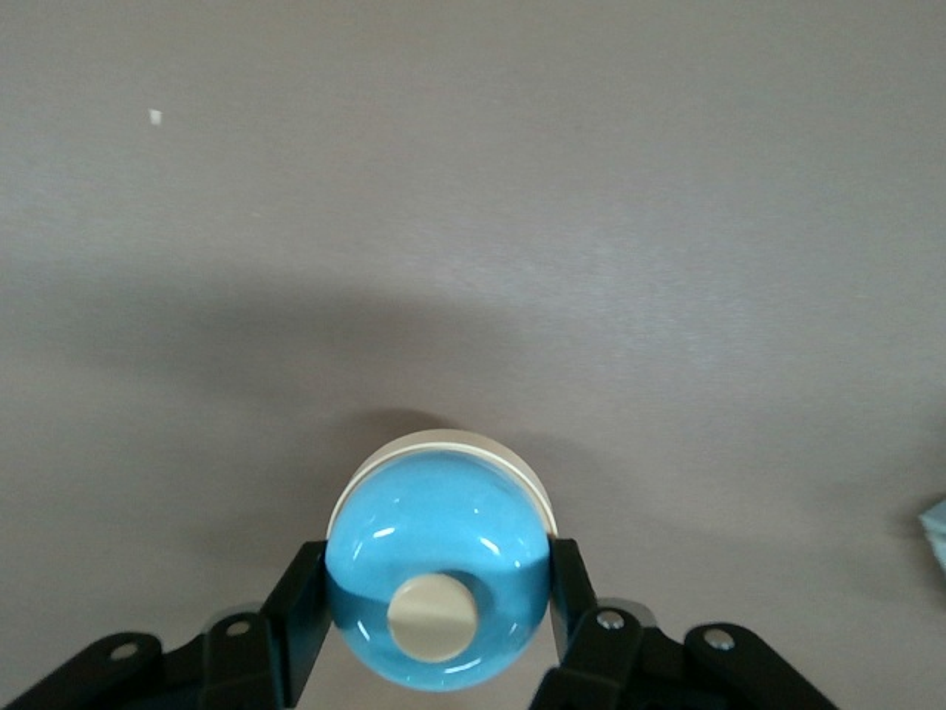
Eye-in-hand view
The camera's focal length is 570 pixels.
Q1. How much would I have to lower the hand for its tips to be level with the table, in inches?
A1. To bring its tips level with the table, the hand must descend 1.4 inches.

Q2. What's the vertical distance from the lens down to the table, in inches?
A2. The lens's height over the table is 7.7 inches.

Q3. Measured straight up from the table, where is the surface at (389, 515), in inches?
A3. The surface at (389, 515) is 2.6 inches above the table.

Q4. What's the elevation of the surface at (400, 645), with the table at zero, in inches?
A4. Measured up from the table, the surface at (400, 645) is at 3.0 inches.

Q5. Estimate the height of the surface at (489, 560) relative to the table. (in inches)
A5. The surface at (489, 560) is 2.7 inches above the table.

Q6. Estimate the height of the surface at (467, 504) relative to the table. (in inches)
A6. Relative to the table, the height of the surface at (467, 504) is 2.6 inches.

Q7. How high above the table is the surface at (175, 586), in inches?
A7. The surface at (175, 586) is 0.0 inches above the table.

